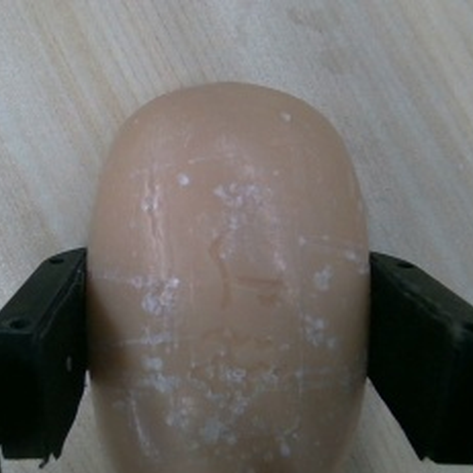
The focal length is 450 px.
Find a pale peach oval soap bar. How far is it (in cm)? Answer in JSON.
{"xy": [230, 273], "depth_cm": 7.0}
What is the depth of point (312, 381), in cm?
7.2
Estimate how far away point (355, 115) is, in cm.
10.9
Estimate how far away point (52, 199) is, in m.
0.106
